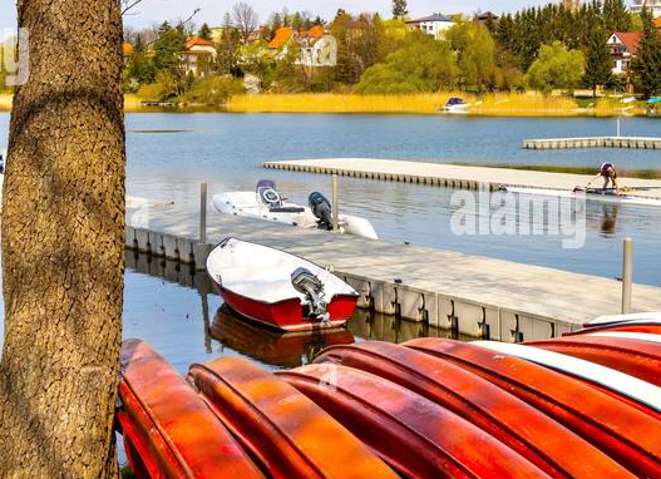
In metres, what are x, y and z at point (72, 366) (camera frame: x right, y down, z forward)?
(-1.28, 0.65, 5.52)

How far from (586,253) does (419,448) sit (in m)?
17.1

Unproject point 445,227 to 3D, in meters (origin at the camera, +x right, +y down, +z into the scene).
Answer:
(3.08, -0.31, 27.14)

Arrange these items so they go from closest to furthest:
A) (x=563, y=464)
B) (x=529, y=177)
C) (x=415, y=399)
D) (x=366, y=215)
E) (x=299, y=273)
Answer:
(x=563, y=464)
(x=415, y=399)
(x=299, y=273)
(x=366, y=215)
(x=529, y=177)

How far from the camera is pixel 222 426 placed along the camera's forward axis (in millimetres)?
5642

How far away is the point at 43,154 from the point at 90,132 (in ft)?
0.84

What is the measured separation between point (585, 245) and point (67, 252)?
18554 mm

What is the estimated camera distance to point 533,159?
168 feet

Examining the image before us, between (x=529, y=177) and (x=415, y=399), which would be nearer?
(x=415, y=399)

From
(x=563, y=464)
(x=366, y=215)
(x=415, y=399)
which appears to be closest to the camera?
(x=563, y=464)

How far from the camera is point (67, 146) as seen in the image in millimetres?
5518

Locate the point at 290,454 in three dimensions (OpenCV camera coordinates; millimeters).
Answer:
(-186, 1060, 5126)

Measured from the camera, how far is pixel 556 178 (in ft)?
120

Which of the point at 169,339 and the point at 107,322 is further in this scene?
the point at 169,339

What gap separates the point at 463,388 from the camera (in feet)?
19.5

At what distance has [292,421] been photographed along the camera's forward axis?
5.51m

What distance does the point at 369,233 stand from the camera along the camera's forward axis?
72.6 ft

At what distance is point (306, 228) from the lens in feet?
75.2

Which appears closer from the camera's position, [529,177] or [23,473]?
[23,473]

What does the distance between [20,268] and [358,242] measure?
15.5 meters

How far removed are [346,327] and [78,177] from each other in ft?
35.2

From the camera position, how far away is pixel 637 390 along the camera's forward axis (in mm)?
5619

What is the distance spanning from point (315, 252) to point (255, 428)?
14.1 m
